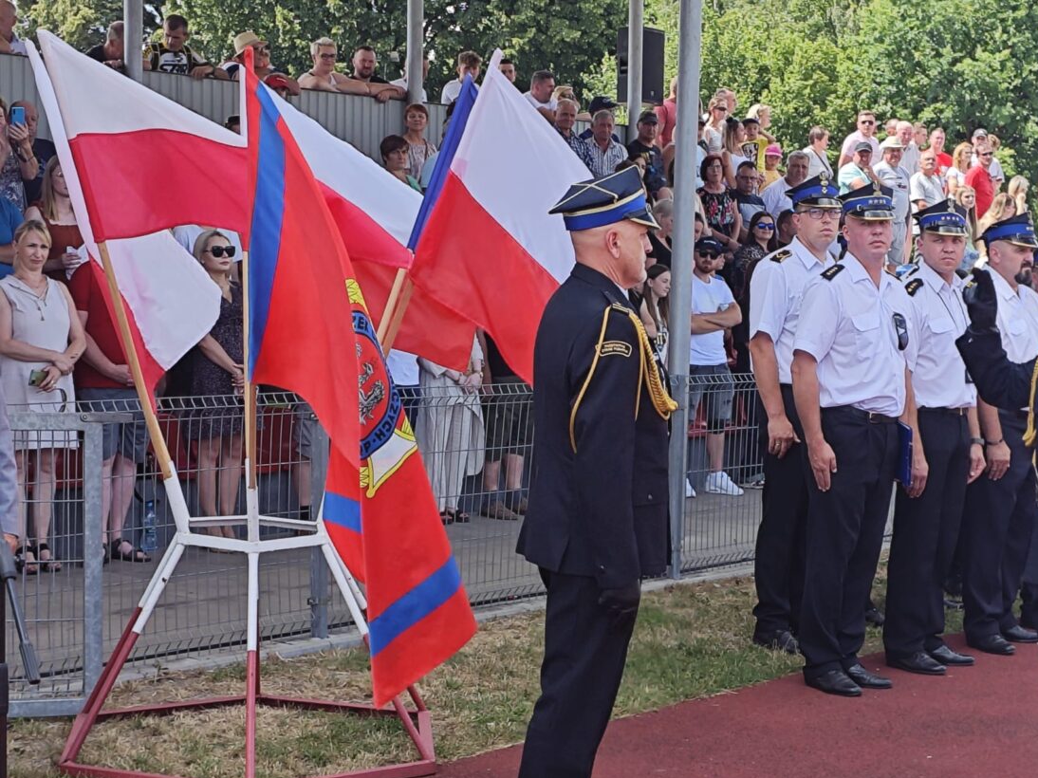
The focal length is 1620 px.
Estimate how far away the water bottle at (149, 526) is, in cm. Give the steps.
Edge pixels: (151, 499), (147, 552)
Actual span ≈ 22.9 cm
Span in pixels = sqrt((151 - 147)^2 + (552 - 499)^2) = 53 px
Distance from the camera = focal length * actual span / span in pixels = 1620 * 22.9 / 53 = 700.0 cm
